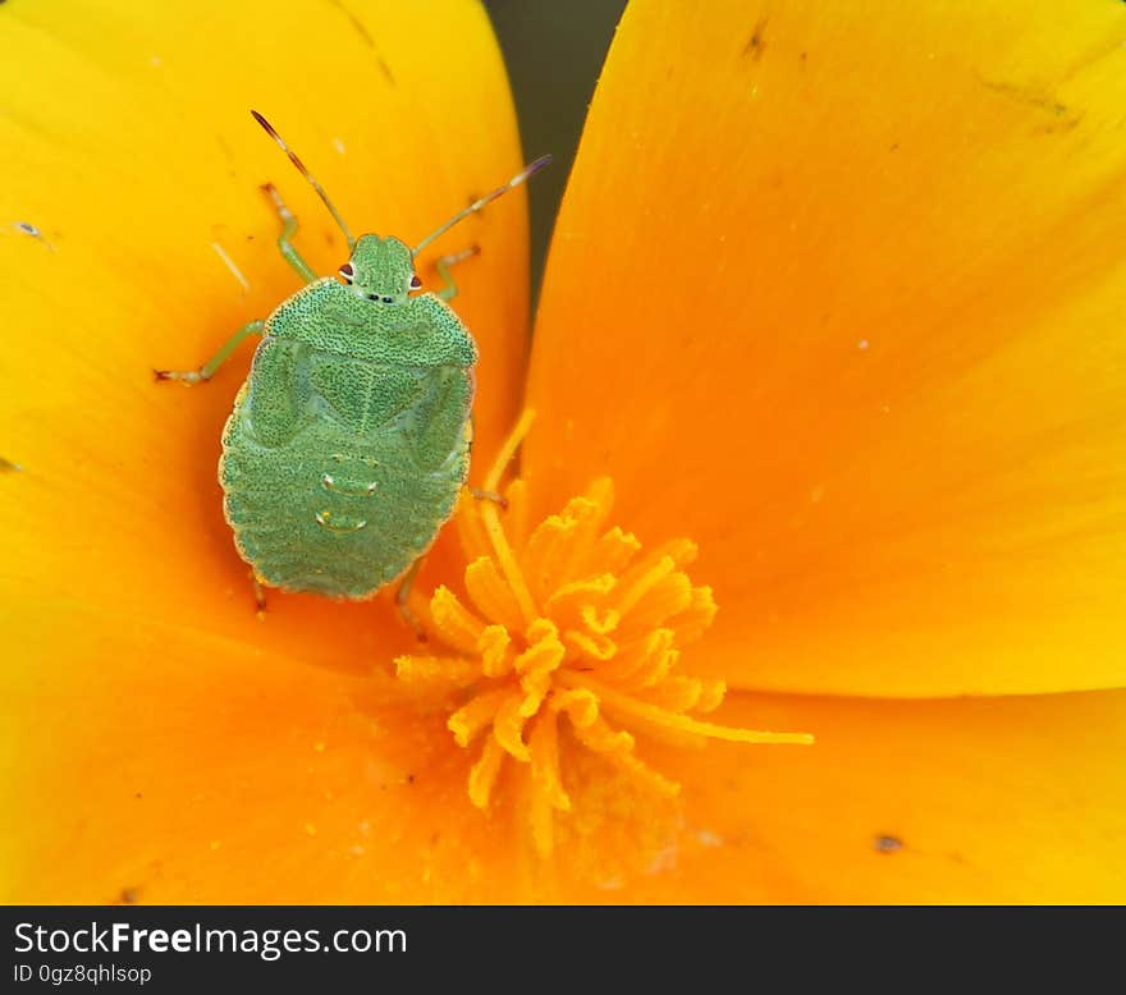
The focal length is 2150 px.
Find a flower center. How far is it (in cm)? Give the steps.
Pixel: (568, 646)
Opposite edges: (484, 485), (668, 796)
Apparent size = √((668 - 484)² + (796 - 485)²) = 361 px
True size ≈ 1.0 cm
Depth = focal length · true size / apparent size = 2150 · 1.0 / 361 = 6.0 cm
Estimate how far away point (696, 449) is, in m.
0.07
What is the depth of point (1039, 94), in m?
0.06
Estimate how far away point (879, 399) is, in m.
0.06
